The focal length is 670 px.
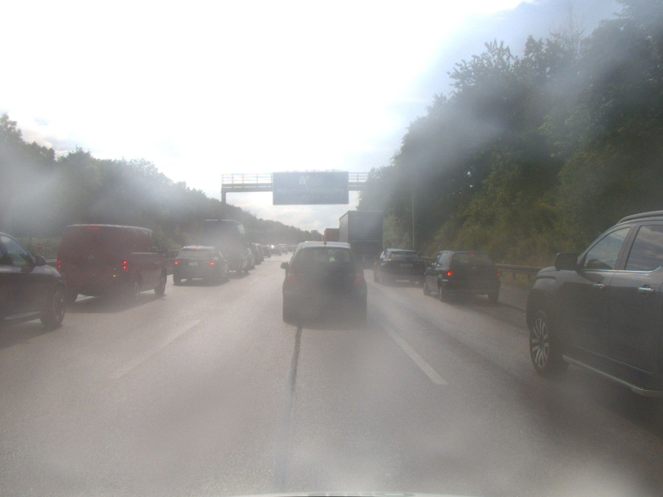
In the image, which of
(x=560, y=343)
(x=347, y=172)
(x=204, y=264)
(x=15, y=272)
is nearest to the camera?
(x=560, y=343)

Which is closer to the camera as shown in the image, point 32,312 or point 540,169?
point 32,312

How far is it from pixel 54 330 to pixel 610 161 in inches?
909

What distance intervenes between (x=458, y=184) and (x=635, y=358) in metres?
65.5

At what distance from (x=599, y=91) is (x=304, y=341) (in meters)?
22.2

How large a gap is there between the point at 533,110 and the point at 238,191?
35.2 metres

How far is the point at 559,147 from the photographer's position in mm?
38728

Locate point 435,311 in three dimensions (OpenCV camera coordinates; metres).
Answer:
(2.47, 1.42, 15.94)

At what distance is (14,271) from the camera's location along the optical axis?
10.3m

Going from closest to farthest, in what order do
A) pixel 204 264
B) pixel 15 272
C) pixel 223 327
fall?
1. pixel 15 272
2. pixel 223 327
3. pixel 204 264

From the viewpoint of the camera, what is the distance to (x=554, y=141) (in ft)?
131

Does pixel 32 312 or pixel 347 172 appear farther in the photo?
pixel 347 172

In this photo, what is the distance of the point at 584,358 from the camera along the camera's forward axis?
24.0 feet

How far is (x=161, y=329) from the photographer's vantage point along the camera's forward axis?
39.9ft

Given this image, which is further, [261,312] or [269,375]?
[261,312]

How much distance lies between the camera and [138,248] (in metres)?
17.3

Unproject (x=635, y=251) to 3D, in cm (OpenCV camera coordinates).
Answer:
(288, 2, 637)

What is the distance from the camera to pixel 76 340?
10418mm

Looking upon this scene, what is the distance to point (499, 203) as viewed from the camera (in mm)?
57318

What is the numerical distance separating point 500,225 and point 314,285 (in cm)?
3882

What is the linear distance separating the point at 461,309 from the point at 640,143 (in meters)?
15.2

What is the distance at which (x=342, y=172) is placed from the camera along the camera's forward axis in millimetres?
70675

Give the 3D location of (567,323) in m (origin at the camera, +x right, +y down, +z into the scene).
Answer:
(2.63, 0.80, 7.47)
